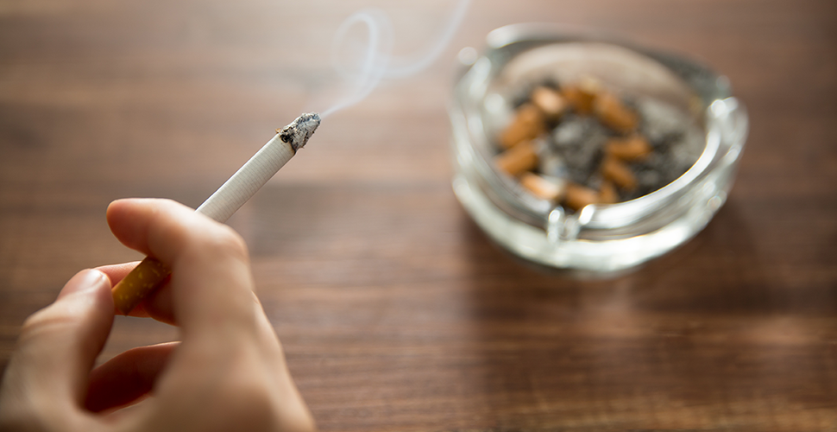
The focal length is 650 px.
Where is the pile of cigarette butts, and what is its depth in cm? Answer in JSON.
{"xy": [591, 145], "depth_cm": 25.1}
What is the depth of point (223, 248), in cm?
12.9
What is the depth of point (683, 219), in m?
0.230
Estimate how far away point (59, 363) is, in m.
0.127
